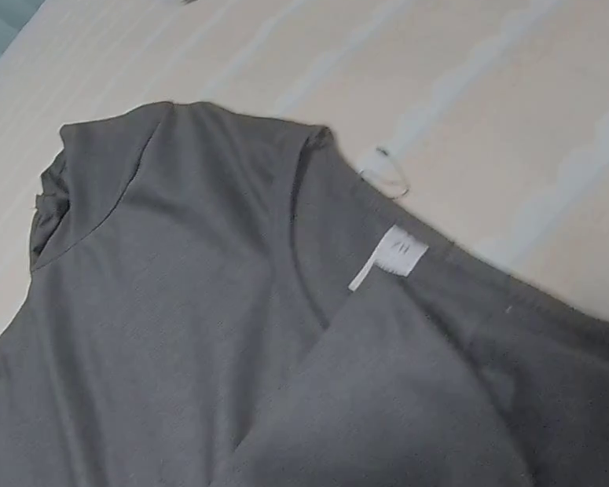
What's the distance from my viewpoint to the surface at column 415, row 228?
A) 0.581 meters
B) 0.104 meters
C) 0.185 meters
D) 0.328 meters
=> C)
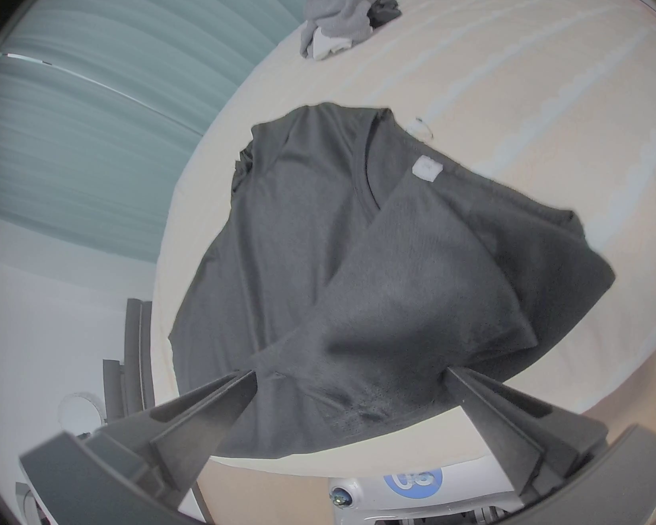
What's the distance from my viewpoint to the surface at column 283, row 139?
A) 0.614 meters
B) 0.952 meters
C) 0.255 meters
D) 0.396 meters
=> C)
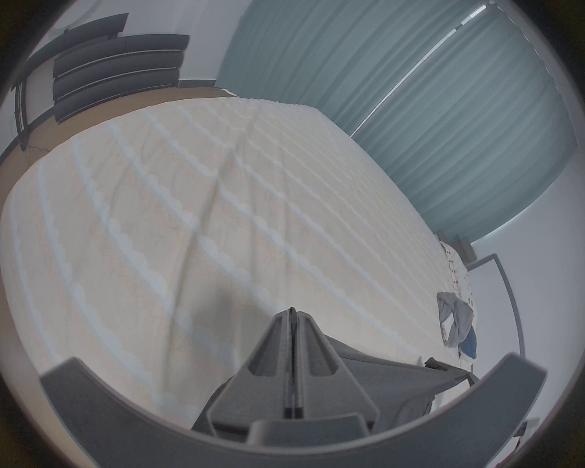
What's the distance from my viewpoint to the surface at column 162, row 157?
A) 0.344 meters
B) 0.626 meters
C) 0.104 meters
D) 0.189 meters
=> D)
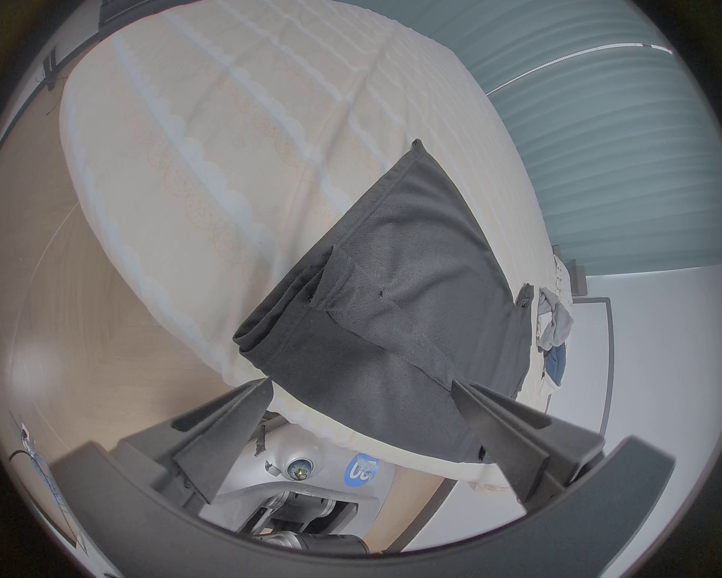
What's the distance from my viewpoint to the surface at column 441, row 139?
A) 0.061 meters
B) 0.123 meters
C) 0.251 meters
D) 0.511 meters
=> C)
